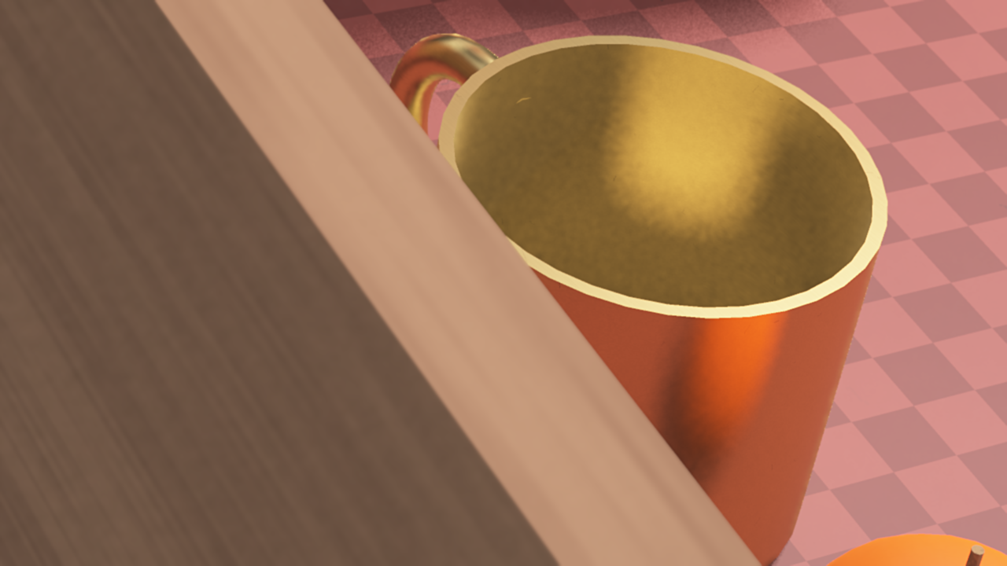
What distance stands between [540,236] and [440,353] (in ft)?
1.178

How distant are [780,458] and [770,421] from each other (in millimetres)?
15

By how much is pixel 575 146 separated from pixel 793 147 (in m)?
0.048

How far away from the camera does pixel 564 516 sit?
1.069 ft

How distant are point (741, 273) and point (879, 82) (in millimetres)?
138

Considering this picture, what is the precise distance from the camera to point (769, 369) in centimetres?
62.0

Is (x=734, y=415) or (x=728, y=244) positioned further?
(x=728, y=244)

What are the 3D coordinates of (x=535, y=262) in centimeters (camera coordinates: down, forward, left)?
(-0.4, 61.0, -0.6)

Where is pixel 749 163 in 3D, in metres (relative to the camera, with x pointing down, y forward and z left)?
(-0.026, 0.683, -0.053)

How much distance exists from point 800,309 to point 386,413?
0.896 feet

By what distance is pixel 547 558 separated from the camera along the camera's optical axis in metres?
0.322

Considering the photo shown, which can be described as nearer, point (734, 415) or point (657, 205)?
point (734, 415)

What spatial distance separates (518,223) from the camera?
0.695 m

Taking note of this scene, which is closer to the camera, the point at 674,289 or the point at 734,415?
the point at 734,415

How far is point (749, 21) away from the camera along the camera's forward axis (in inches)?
32.71

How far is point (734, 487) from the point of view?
64.0 cm

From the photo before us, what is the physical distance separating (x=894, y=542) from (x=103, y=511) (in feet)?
0.702

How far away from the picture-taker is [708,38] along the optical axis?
82.2 cm

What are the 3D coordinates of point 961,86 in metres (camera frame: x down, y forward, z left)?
(-0.051, 0.823, -0.119)

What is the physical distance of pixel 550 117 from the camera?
67.8 cm

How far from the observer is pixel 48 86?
1.388 ft
